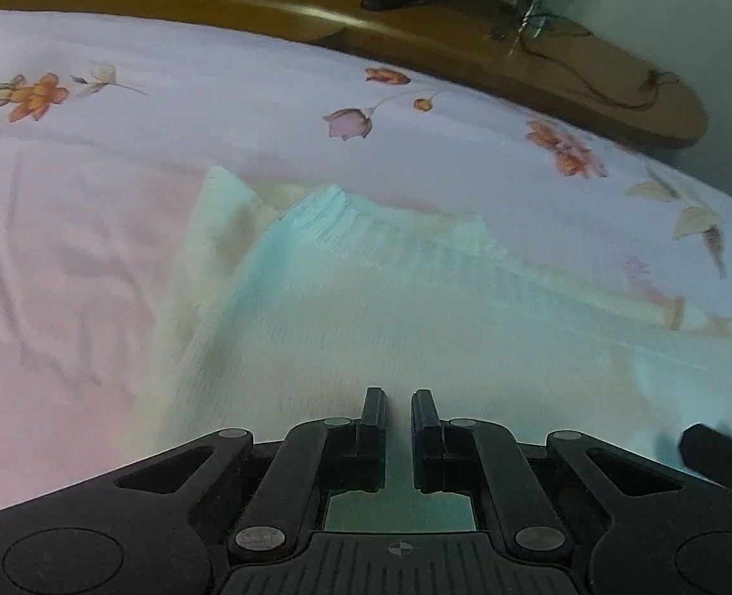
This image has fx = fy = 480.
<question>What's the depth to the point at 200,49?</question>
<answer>about 31.2 cm</answer>
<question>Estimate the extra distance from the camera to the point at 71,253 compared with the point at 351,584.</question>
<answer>about 14.0 cm</answer>
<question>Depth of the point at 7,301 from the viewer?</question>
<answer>about 17.0 cm</answer>
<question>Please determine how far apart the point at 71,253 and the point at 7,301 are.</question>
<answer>about 3.9 cm</answer>
